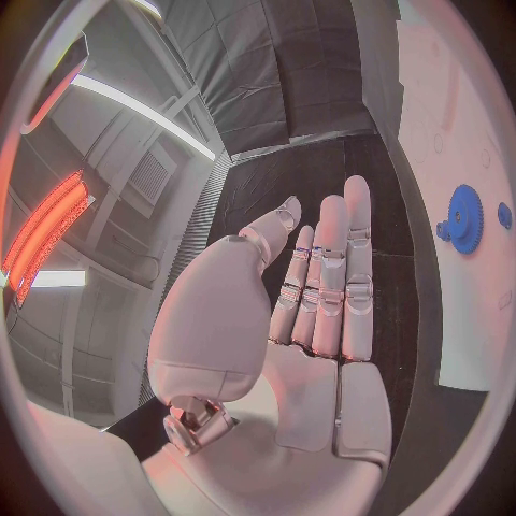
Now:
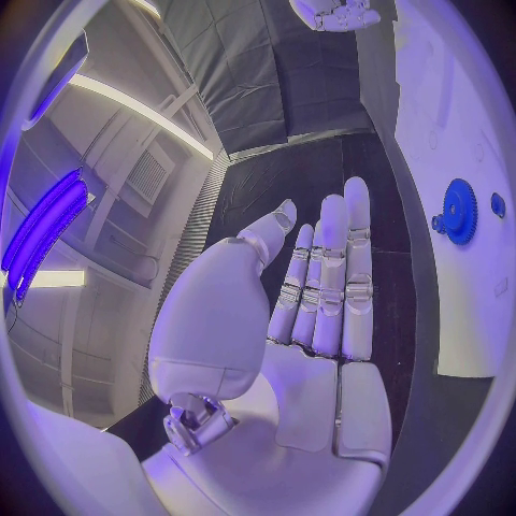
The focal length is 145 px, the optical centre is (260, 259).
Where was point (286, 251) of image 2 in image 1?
[287, 252]
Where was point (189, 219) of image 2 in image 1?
[191, 220]
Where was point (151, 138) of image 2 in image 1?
[153, 138]
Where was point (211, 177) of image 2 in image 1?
[212, 179]
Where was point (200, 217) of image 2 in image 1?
[201, 218]
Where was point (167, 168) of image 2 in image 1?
[169, 169]
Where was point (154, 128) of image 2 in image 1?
[156, 129]
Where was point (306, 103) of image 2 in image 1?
[308, 104]
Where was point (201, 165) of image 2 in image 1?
[203, 166]
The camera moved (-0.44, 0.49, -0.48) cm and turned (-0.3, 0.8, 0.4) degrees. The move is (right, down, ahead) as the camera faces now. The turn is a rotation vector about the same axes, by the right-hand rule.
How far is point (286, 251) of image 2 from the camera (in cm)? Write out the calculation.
In image 1: (287, 252)
Lens distortion: small
With the camera's turn undone = (287, 252) rotated by (0.3, -0.8, -0.4) degrees = (285, 251)
Disparity in x = 285 − 286 = -1 px, too small to triangulate
Depth by eye ≈ 80.7 cm
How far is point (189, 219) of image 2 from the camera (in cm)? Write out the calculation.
In image 1: (191, 220)
Lens distortion: too large to triangulate
Depth by eye ≈ 139.0 cm
